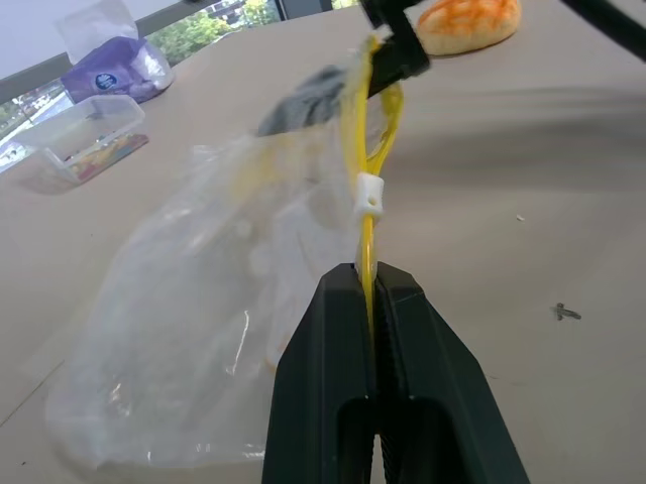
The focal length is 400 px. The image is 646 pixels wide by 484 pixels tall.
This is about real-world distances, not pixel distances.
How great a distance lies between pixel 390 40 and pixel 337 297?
136 mm

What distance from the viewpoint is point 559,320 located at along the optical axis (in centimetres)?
13.7

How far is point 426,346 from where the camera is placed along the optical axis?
0.066 metres

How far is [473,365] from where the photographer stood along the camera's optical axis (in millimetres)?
65

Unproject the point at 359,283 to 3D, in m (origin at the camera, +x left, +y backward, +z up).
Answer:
(-0.007, -0.080, -0.008)

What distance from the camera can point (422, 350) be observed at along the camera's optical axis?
0.065 meters

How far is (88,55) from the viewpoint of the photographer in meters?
0.485

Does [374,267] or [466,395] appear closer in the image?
[466,395]

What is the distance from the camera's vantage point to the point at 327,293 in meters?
0.075

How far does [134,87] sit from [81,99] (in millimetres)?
63

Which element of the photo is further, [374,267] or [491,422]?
[374,267]

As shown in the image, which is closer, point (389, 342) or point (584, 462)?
point (389, 342)

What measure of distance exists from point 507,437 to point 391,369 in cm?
1.9

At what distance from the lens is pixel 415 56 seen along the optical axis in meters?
0.169

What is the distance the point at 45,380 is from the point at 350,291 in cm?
17.4

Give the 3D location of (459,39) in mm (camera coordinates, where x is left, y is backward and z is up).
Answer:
(-109, -316, 163)

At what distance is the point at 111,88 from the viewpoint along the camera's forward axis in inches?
19.15

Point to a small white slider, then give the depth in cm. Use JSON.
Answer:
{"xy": [372, 195], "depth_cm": 9.8}
